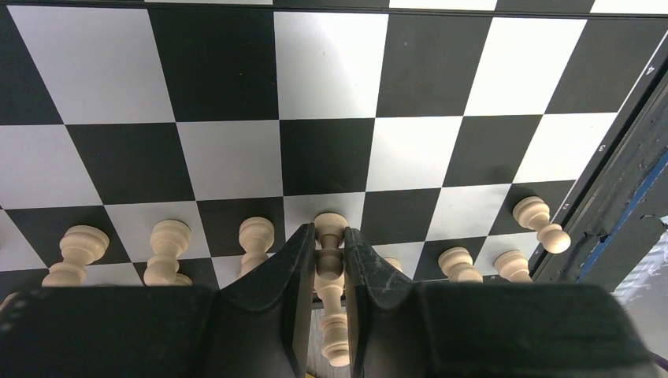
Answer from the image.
Would the centre of the photo get closer to the pale chessmen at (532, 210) if the pale chessmen were nudged slightly leftward?
A. no B. yes
-> B. yes
Measured horizontally, which side edge of the photo is a longer distance from the pale pawn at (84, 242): right or left?
A. right B. left
-> A. right
Which way should a wrist camera swing, right or left, to re-center its view from the pale pawn to the pale chessmen?
A. left B. right
-> B. right
